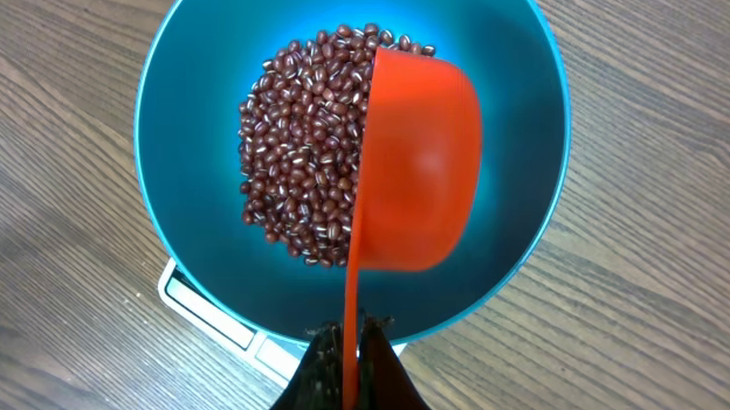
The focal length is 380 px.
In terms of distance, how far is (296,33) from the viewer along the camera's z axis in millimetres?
192

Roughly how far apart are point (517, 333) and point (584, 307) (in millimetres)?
42

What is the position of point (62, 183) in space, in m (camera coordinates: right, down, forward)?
(-0.218, -0.015, 0.268)

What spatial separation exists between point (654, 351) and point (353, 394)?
0.24 metres

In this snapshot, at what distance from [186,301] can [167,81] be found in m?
0.15

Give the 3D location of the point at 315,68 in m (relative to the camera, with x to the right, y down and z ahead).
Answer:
(-0.025, -0.069, 0.190)

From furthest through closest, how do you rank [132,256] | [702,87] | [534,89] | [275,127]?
[132,256] > [702,87] > [275,127] > [534,89]

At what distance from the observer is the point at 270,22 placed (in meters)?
0.18

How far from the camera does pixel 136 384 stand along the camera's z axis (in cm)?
26.4

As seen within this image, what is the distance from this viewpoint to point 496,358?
0.24 m

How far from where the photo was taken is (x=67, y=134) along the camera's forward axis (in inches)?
10.50

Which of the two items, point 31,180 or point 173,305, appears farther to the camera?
point 31,180

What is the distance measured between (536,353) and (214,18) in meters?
0.25

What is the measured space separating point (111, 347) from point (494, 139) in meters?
0.29

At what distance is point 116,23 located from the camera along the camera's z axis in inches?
10.29

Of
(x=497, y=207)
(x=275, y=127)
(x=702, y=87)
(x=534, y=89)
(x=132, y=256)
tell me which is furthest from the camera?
(x=132, y=256)

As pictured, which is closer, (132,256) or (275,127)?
(275,127)

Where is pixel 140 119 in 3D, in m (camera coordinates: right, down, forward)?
(-0.090, -0.035, 0.151)

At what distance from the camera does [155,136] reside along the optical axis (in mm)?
156

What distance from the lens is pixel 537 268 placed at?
233 millimetres

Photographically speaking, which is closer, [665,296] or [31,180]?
[665,296]

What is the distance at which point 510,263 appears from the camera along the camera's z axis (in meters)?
0.14

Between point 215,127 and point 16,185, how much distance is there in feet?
0.66
